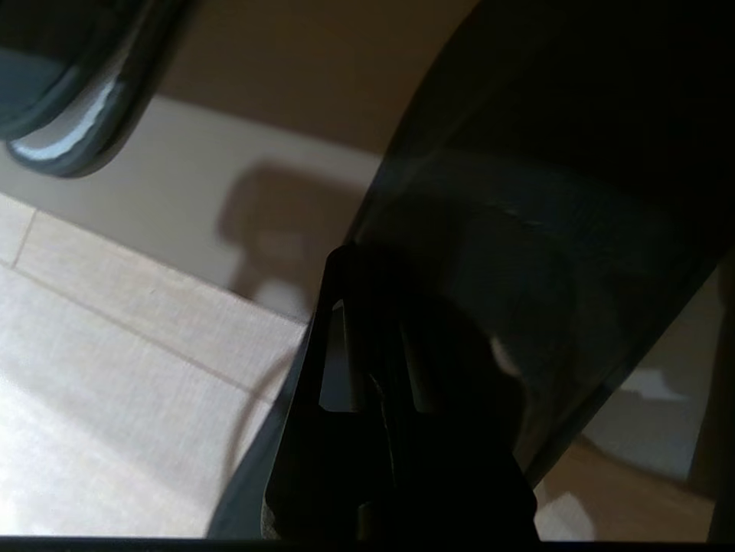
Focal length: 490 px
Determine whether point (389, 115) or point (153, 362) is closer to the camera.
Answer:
Should be point (389, 115).
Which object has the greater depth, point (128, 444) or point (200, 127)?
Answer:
I think point (128, 444).
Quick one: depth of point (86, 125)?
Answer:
About 21.2 cm.
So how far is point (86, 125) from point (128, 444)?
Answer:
I get 18.2 cm.
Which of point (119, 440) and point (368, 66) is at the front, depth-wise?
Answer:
Looks like point (368, 66).
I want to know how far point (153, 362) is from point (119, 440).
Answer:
Around 5.2 cm, point to point.
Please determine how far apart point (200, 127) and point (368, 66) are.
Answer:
approx 7.6 cm
